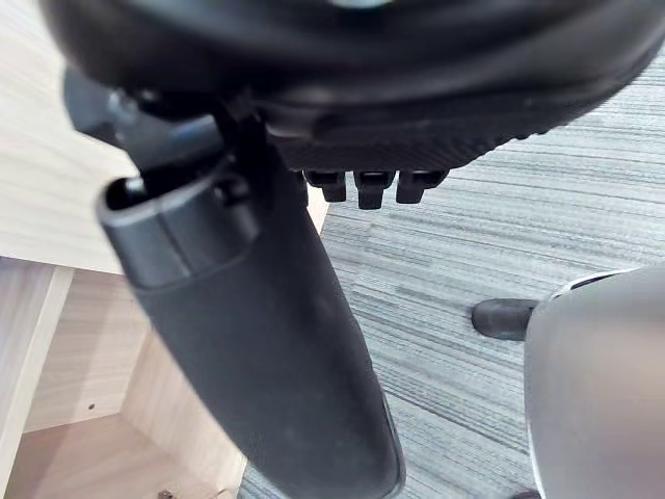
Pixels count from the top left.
Work out how far the point at (175, 382) is from the point at (489, 396). (Unit: centimetres) Round it. Answer: About 66 centimetres
Work out how far the point at (430, 294) is from the point at (65, 452). (Unit: centimetres) Round it. Answer: About 76 centimetres
Work out how far the point at (221, 476) is from the point at (425, 202). (Unit: centimetres) Round it. Answer: About 70 centimetres
Need to know the nearer one: the point at (426, 267) or the point at (175, 382). Answer: The point at (426, 267)
please estimate depth for the point at (221, 476)
(Unit: centimetres) Round it. Answer: About 64 centimetres
which of the point at (489, 396) and the point at (425, 202) does the camera see from farther away Answer: The point at (425, 202)
So how far away from us is the point at (430, 294) in this picture in centimetres? Round it. Answer: About 60 centimetres
